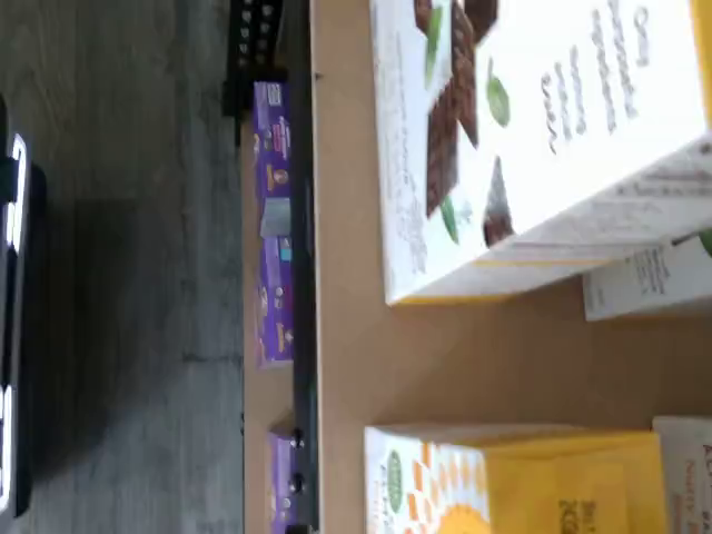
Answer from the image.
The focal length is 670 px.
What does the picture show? A sideways view of tan shelves holding white, yellow and purple packaged boxes, with a grey wood-look floor beside them.
How far does the taller box seen at (533, 134) lie from the point of view of this shot? 15.2 centimetres
Need the closer of point (240, 374) and point (563, 211) to the camera. point (563, 211)
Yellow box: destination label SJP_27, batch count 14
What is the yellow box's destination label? It is SJP_27
Give the depth of the small box seen at (444, 491) relative to the camera. 17.3 centimetres
Depth estimate for the tan board seen at (344, 334), please. 28.2 centimetres
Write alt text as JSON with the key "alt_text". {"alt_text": "Sideways view of boxed products on tan shelves beside a grey plank floor"}
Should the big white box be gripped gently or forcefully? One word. Gently
